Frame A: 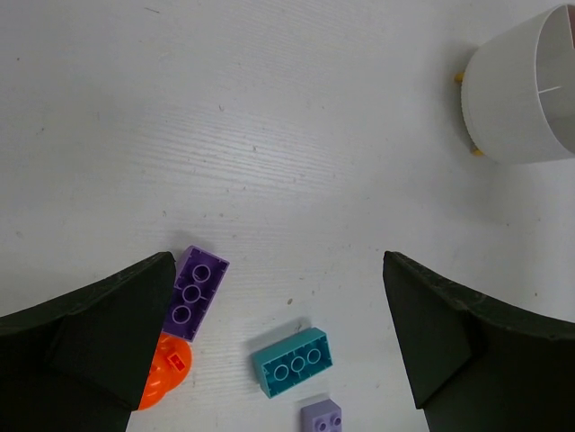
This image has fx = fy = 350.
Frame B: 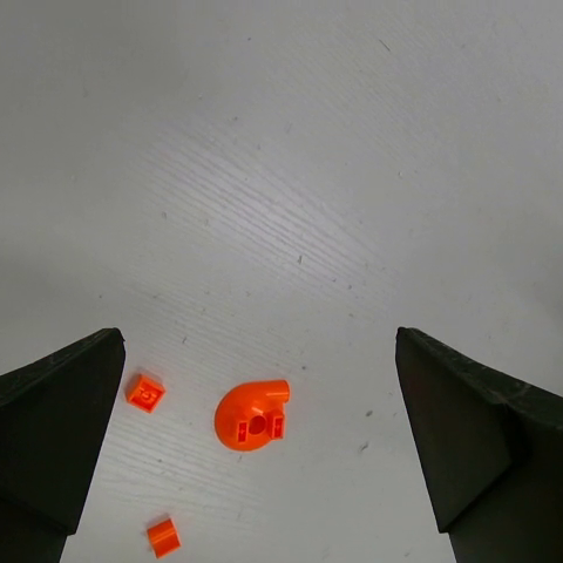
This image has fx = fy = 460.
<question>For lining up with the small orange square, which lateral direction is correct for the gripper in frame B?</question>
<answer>Left</answer>
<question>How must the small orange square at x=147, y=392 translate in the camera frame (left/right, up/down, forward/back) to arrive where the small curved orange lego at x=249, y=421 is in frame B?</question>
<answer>5.6 cm right, 2.3 cm down and 2.1 cm forward</answer>
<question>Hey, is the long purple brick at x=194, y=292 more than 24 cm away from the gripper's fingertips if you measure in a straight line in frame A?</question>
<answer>No</answer>
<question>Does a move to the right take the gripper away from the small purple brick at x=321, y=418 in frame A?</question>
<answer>No</answer>
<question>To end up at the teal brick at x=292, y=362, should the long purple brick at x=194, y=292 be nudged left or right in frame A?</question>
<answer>Right</answer>
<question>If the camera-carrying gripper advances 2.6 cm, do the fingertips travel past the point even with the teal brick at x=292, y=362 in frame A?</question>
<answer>Yes</answer>
